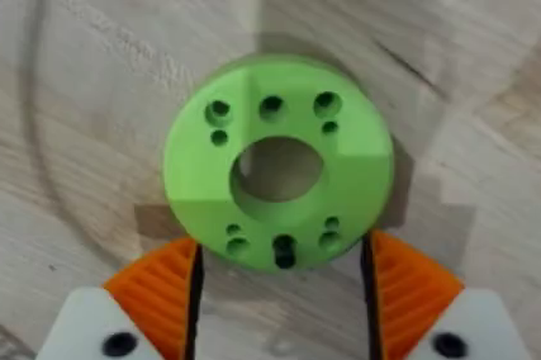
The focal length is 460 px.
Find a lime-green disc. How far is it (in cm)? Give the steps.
Position in the image: (275, 95)
Edge pixels: (164, 162), (392, 162)
Apparent size = 392 − 164 = 228 px
Actual size ≈ 8.5 cm
Distance from the camera = focal length × actual size / apparent size = 460 × 8.5 / 228 = 17.1 cm
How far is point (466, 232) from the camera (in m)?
0.211
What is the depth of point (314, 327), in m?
0.242
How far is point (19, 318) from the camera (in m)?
0.240
